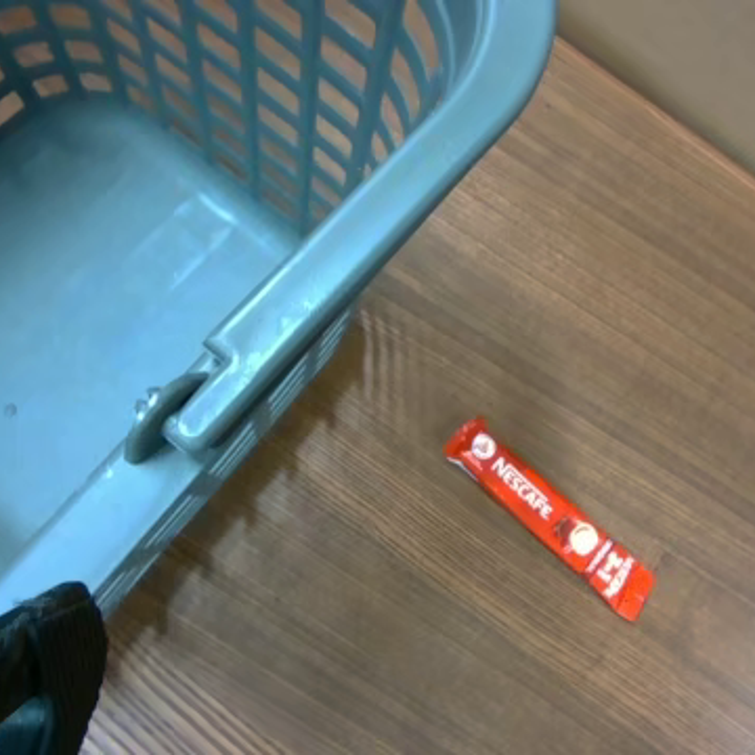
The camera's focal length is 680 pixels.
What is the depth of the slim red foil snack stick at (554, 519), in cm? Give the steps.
True size ~ 15.5 cm
Endpoints: (457, 431), (643, 601)
Apparent size = sqrt((643 - 457)**2 + (601 - 431)**2) = 252 px
Distance = focal length * true size / apparent size = 680 * 15.5 / 252 = 41.8 cm
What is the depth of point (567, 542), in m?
0.42
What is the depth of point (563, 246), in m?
0.48
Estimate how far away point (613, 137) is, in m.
0.51
